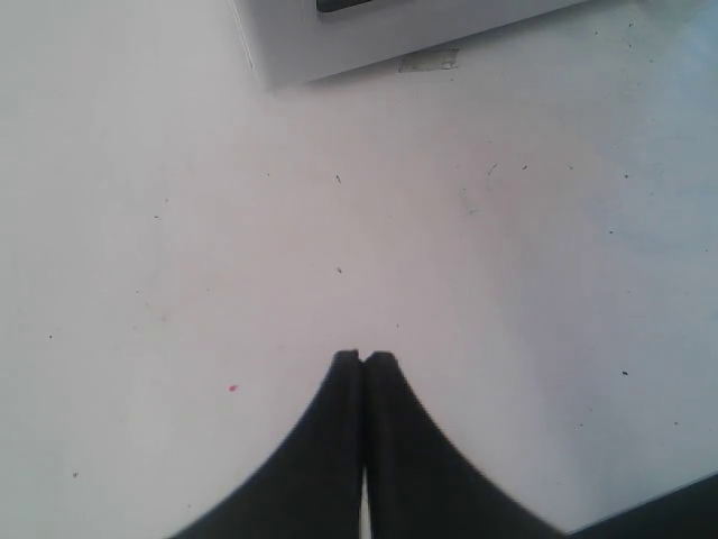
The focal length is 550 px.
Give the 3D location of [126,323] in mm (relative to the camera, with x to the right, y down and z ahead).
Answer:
(-162, 56, 390)

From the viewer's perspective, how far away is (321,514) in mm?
63

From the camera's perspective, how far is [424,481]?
0.071m

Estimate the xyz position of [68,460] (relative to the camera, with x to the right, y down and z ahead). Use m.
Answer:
(-0.184, 0.138, 0.357)

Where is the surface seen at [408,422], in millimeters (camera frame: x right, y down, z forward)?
(8, 28, 86)

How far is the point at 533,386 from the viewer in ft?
1.207

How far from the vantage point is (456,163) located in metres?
0.435

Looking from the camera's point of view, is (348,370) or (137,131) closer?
(348,370)

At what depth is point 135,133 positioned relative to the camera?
0.450 m

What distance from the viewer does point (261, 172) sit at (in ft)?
1.424

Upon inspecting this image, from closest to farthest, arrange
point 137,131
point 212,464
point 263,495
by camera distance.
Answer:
point 263,495 → point 212,464 → point 137,131

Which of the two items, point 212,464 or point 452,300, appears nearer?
point 212,464

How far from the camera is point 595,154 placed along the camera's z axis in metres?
0.436

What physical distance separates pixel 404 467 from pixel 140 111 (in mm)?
447

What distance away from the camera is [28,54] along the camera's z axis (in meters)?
0.483

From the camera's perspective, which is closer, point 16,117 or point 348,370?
point 348,370

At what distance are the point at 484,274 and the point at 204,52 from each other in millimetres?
301

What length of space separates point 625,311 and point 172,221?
1.096 ft

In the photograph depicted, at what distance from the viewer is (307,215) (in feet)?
1.376

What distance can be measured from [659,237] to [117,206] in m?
0.406

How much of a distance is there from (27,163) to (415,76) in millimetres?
321

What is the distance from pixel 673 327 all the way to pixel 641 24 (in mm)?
271

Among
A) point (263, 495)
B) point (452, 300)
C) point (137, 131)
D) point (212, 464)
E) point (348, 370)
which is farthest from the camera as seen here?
point (137, 131)
